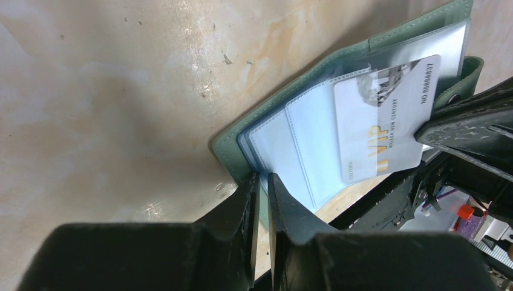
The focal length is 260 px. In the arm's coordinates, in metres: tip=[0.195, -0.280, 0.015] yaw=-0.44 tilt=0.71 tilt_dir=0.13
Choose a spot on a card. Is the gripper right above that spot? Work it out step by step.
Card: pixel (385, 98)
Spot straight below the gripper: (260, 179)
Offset right in the picture ≈ 0.066 m
Offset up in the picture ≈ 0.042 m
Picture right, in the arm's axes = (cos(yaw), sin(yaw)) = (cos(-0.44), sin(-0.44)) = (0.905, -0.426)
Picture up, in the arm's axes = (-sin(yaw), cos(yaw)) = (0.426, 0.905)
Move = offset right × picture right + offset up × picture up = 0.066 × (0.905, -0.426) + 0.042 × (0.426, 0.905) = (0.078, 0.010) m
New position = tip + move = (0.195, -0.280) + (0.078, 0.010) = (0.273, -0.270) m
Distance to move = √(0.078² + 0.010²) = 0.079 m
Lined up (within 0.02 m)? 0.079 ≥ 0.02, so no
